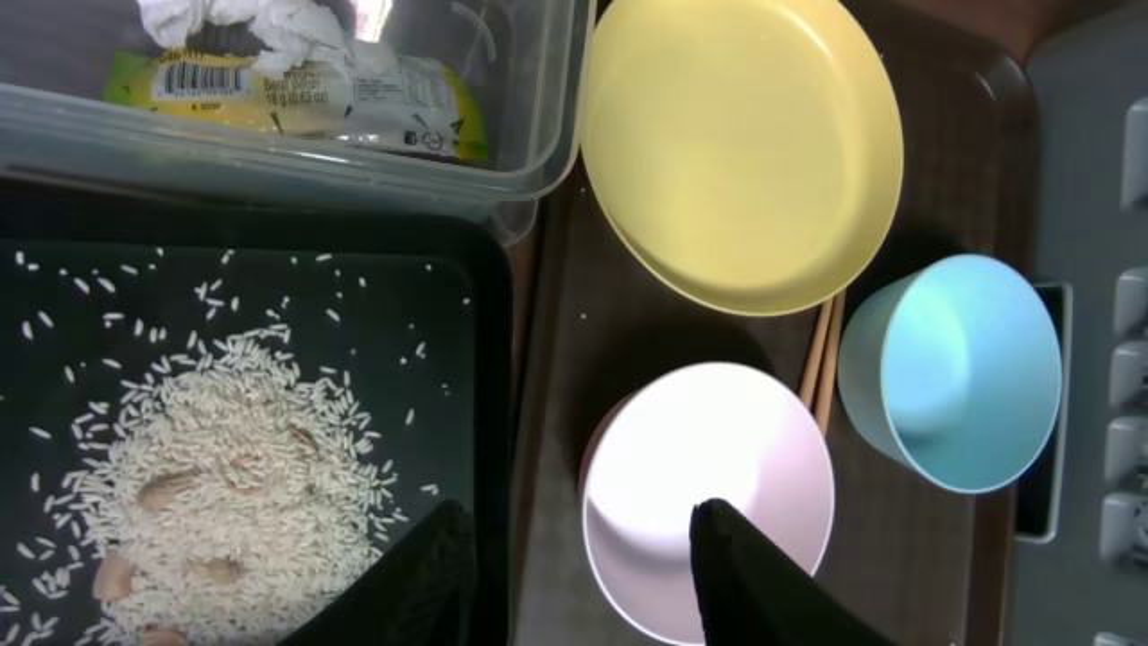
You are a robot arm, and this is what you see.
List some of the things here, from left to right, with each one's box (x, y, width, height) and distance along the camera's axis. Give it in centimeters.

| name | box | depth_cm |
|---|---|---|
| clear plastic container | [0, 0, 596, 219] | 25.3 |
| black tray | [0, 185, 511, 459] | 22.3 |
| white rice | [75, 334, 314, 312] | 23.6 |
| yellow snack package | [104, 50, 384, 112] | 23.3 |
| brown tray | [515, 2, 524, 644] | 33.5 |
| pink cup | [579, 362, 255, 282] | 29.3 |
| yellow bowl | [581, 0, 323, 316] | 30.9 |
| wooden chopstick | [798, 298, 38, 113] | 31.4 |
| wooden chopstick | [814, 292, 31, 144] | 31.5 |
| light blue cup | [838, 255, 224, 238] | 33.5 |

